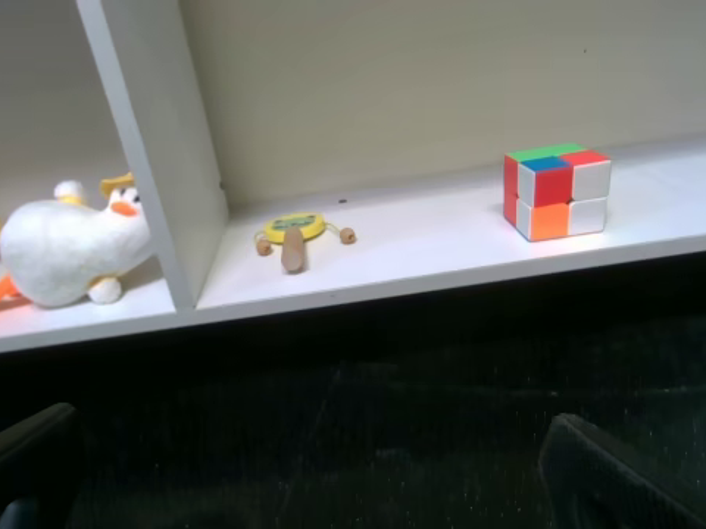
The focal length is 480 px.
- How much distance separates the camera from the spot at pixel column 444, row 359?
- 37.2 cm
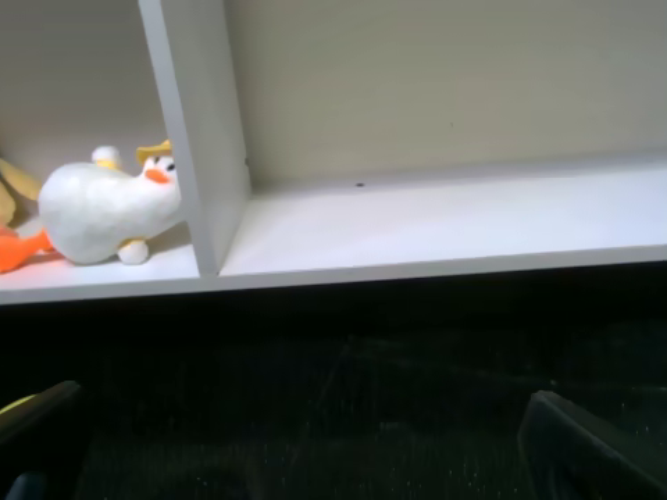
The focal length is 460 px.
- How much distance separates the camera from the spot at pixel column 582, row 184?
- 41.9 cm
